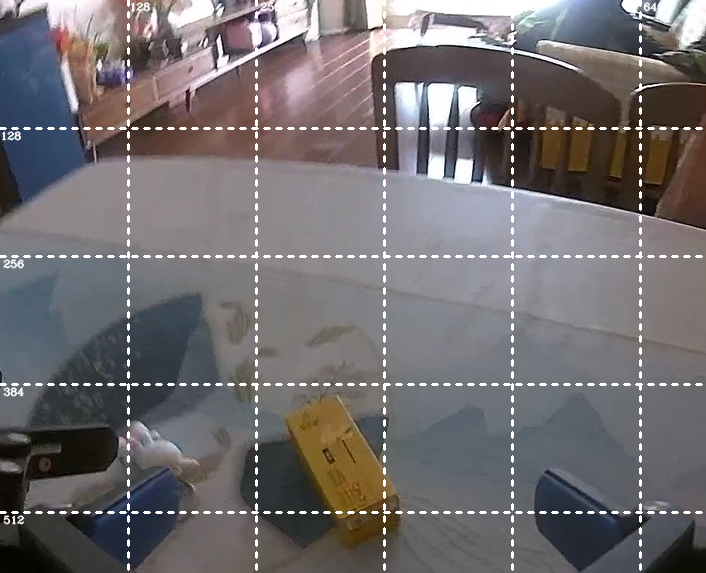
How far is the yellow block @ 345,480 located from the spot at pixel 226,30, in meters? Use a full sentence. The segment joining the yellow block @ 345,480 and the spot at pixel 226,30 has a length of 3.64m.
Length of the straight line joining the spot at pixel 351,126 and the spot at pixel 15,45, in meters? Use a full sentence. The actual distance between the spot at pixel 351,126 and the spot at pixel 15,45 is close to 1.64m.
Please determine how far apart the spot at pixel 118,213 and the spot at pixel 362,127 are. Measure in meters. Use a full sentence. The actual distance between the spot at pixel 118,213 and the spot at pixel 362,127 is close to 2.31m.
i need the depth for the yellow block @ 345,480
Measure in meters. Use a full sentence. From the viewpoint of this photo, the yellow block @ 345,480 is 0.24m away.
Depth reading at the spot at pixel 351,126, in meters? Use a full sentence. The camera is separated from the spot at pixel 351,126 by 2.77m.
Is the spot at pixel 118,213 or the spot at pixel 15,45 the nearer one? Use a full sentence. Looking at the spot at pixel 118,213 and the spot at pixel 15,45, the camera sits closer to the spot at pixel 118,213.
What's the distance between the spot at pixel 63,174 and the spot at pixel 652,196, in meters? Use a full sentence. As the crow flies, the spot at pixel 63,174 to the spot at pixel 652,196 is 2.24m.
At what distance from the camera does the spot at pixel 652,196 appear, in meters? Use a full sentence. The spot at pixel 652,196 lies at roughly 0.85m from the camera.
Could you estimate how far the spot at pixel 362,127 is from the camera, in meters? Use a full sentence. The camera is separated from the spot at pixel 362,127 by 2.73m.
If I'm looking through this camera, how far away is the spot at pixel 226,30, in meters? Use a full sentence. The camera sees the spot at pixel 226,30 at a depth of 3.33m.
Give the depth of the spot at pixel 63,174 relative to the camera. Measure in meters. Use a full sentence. From where the picture was taken, the spot at pixel 63,174 is about 2.20m away.
